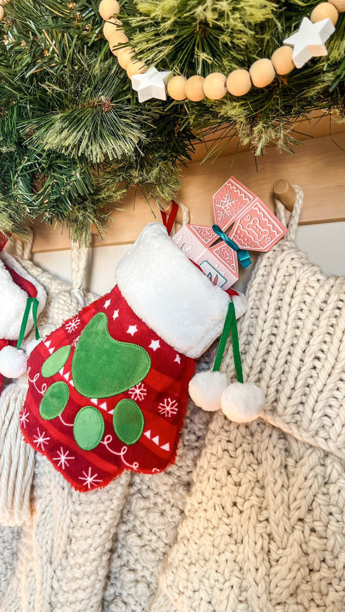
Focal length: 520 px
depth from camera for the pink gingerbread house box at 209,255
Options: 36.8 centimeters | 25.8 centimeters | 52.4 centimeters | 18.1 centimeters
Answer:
52.4 centimeters
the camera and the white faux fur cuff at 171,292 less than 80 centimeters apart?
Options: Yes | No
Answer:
Yes
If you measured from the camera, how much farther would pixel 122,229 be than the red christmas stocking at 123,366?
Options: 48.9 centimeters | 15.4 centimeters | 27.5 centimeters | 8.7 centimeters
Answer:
15.4 centimeters
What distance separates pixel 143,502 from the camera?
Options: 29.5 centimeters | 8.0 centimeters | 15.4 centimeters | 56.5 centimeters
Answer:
56.5 centimeters
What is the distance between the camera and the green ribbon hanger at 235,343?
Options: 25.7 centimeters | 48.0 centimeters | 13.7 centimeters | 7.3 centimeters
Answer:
48.0 centimeters
